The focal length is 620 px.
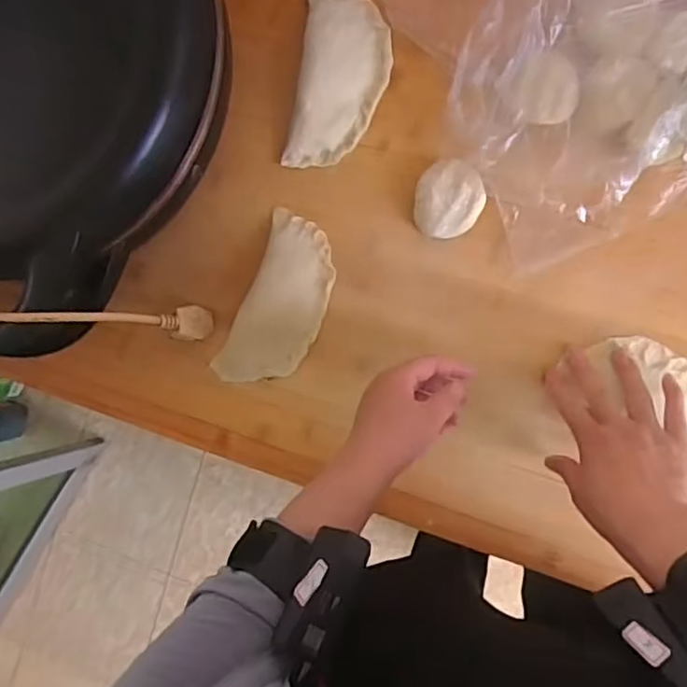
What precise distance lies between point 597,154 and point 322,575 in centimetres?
40.9

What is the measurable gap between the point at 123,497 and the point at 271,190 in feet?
3.475

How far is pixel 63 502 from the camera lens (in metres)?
1.373

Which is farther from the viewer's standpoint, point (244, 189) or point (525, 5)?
point (244, 189)

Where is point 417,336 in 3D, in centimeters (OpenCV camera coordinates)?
(6.8, -0.6, 56.9)

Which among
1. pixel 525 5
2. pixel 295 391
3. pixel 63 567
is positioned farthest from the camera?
pixel 63 567

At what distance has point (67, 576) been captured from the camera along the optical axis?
1415mm

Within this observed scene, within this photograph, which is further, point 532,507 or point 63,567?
point 63,567

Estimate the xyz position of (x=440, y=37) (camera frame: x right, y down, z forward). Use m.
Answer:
(0.086, -0.271, 0.552)

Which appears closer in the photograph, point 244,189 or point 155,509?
point 244,189

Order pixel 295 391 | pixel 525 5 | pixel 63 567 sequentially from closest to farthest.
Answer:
pixel 525 5 → pixel 295 391 → pixel 63 567

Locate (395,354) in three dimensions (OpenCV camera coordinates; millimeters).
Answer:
(48, 10, 575)

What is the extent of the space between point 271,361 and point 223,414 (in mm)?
75

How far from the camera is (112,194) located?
1.662 ft

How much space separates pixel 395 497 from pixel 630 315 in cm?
26.1

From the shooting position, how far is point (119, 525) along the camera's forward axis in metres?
1.421

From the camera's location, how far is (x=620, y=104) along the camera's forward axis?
516mm

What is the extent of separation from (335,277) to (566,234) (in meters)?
0.208

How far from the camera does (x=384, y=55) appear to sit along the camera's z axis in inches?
22.59

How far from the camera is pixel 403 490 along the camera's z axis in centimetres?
56.4

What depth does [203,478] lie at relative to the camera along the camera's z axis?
1.379 m

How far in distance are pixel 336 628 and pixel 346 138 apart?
16.54 inches

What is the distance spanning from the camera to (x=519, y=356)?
553 millimetres
